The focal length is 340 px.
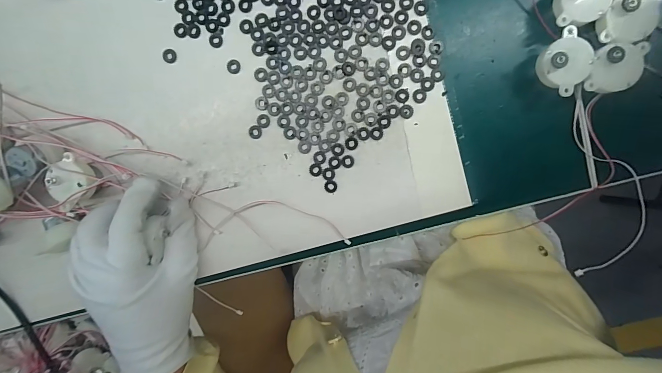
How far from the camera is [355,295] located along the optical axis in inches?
15.64

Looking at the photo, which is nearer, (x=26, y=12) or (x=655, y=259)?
(x=26, y=12)

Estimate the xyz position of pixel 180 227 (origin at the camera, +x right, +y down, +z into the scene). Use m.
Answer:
(-0.119, 0.032, 0.268)

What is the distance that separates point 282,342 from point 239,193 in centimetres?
25.9

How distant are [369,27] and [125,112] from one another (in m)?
0.21

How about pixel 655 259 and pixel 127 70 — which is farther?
pixel 655 259

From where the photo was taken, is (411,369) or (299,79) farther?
(299,79)

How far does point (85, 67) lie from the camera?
27.3 cm

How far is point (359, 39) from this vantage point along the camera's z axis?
25.9 cm

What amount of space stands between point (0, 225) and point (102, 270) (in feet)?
0.42

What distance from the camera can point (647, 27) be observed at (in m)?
0.22

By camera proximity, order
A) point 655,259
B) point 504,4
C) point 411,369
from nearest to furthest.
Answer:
point 411,369
point 504,4
point 655,259

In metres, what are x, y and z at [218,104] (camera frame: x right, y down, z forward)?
(-0.090, -0.066, 0.273)

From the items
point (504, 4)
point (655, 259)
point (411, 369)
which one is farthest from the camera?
point (655, 259)

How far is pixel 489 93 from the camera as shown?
0.26m

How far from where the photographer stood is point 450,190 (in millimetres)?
272

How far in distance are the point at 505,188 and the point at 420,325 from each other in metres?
0.13

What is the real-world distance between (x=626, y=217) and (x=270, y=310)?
1053mm

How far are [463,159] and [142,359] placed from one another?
29.5 centimetres

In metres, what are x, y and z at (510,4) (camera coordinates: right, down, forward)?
(0.135, -0.136, 0.254)

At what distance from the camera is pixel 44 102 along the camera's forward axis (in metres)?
0.28

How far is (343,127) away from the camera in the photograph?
26.7cm

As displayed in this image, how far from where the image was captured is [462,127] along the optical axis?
0.27 metres
